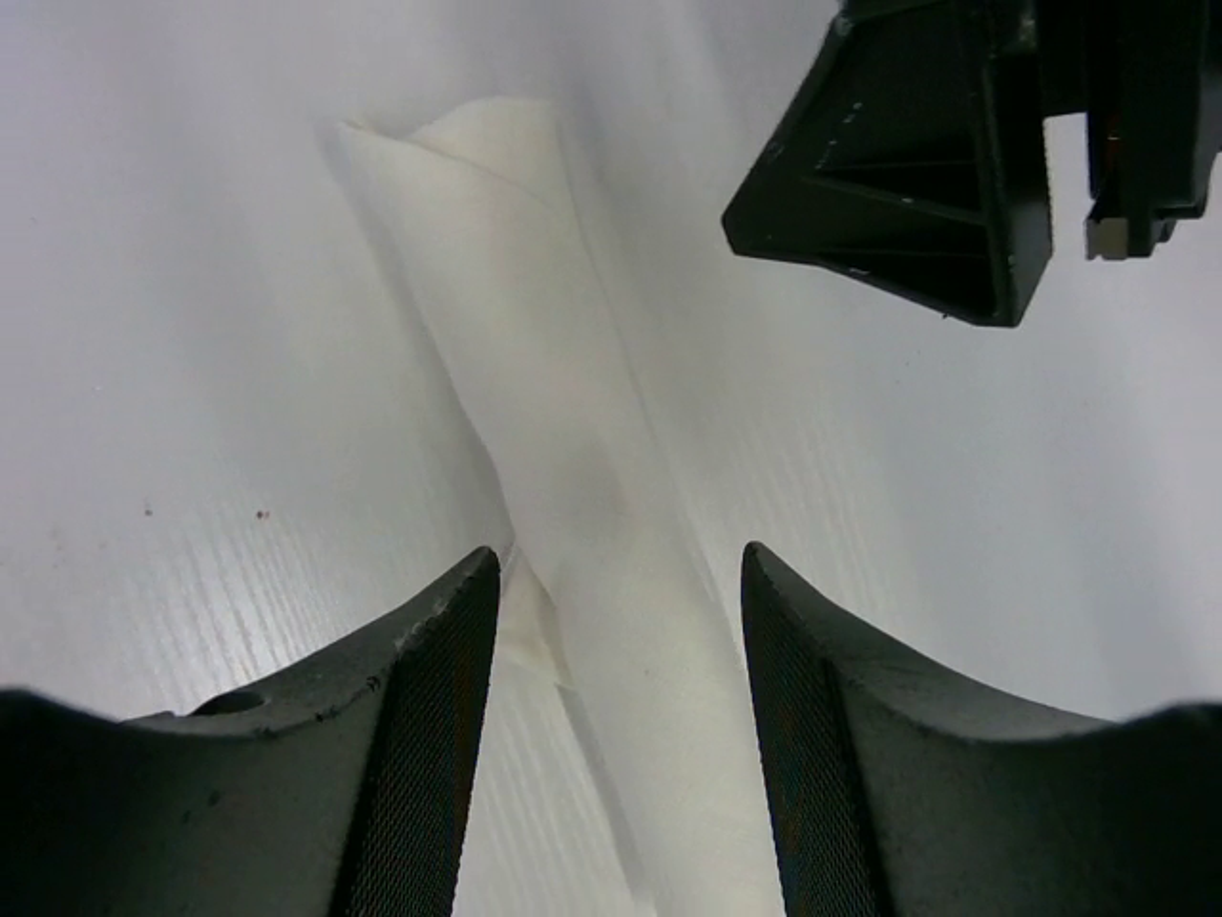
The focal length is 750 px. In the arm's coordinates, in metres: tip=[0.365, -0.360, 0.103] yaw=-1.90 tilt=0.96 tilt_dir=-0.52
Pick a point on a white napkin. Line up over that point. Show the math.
White napkin: at (516, 277)
Where the gripper would land: (545, 537)
Error right in the image ≈ -0.011 m
Error up in the image ≈ 0.078 m
Image right, in the arm's axes = (cos(yaw), sin(yaw)) = (cos(-1.90), sin(-1.90)) = (-0.323, -0.946)
Image up, in the arm's axes = (-sin(yaw), cos(yaw)) = (0.946, -0.323)
Move = error right * image right + error up * image up = -0.011 * (-0.323, -0.946) + 0.078 * (0.946, -0.323) = (0.077, -0.015) m
New position = tip + move = (0.365, -0.360) + (0.077, -0.015) = (0.442, -0.375) m
Distance to move = sqrt(0.077^2 + (-0.015)^2) = 0.078 m
Already lined up (within 0.02 m)? 0.078 >= 0.02, so no
